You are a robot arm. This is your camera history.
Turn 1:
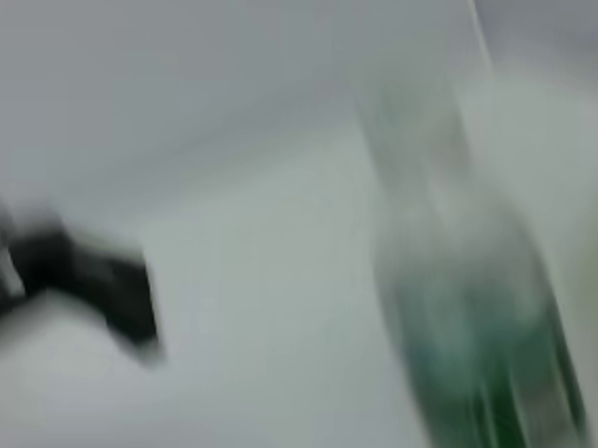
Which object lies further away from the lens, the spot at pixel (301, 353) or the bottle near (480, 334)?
The spot at pixel (301, 353).
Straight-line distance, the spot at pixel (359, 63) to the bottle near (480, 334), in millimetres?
557mm.
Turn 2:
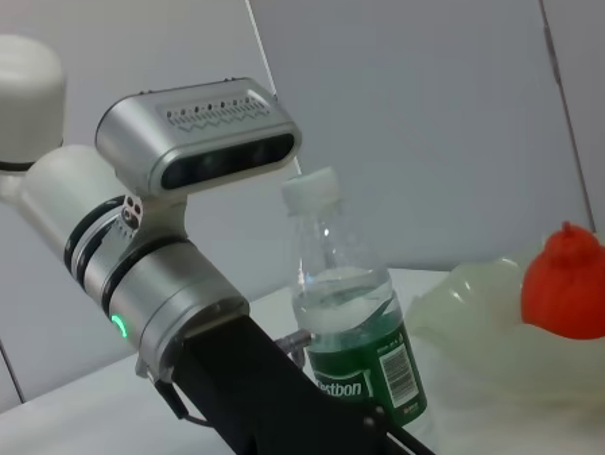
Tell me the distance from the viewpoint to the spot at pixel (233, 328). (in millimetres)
396mm.
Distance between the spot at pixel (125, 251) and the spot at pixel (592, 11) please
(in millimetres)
429mm.
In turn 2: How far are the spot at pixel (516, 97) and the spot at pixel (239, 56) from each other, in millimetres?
379mm.
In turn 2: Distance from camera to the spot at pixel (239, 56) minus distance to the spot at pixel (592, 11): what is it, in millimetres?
340mm.
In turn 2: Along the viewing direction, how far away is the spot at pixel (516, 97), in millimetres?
731mm.
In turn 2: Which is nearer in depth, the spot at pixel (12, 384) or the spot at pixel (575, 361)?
The spot at pixel (575, 361).
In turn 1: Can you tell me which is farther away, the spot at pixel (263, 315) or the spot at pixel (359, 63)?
The spot at pixel (359, 63).
